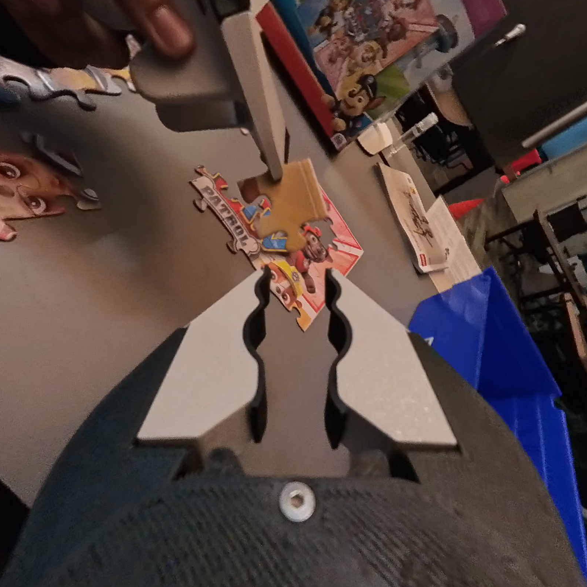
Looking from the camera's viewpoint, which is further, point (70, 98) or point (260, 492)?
point (70, 98)

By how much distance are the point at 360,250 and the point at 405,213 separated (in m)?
0.183

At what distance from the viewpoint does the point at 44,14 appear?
0.418 feet

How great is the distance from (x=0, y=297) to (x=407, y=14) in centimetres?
44.1

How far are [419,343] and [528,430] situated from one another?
42.0 cm

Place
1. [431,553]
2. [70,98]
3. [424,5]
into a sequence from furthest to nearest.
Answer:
[424,5], [70,98], [431,553]

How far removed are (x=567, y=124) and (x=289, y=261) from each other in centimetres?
39.9

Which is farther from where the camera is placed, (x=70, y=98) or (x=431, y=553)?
(x=70, y=98)

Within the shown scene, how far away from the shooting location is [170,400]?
7.2cm

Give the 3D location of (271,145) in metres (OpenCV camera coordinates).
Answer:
(-0.010, -0.071, 0.143)

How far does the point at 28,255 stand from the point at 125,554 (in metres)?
0.167

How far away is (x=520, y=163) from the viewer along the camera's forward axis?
1.416m

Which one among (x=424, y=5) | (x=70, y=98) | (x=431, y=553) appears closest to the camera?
(x=431, y=553)

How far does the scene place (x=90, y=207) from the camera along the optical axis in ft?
0.592

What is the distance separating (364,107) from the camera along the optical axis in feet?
1.190

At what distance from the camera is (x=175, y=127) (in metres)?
0.163

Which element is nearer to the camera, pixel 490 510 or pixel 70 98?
pixel 490 510

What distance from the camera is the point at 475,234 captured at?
3766mm

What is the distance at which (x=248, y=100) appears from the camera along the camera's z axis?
13.4cm

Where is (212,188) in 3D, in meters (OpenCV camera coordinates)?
(-0.066, -0.087, 0.246)

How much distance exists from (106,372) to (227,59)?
0.538ft

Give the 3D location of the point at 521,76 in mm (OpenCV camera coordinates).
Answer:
(281, -267, 360)

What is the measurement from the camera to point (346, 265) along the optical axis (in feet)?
1.120
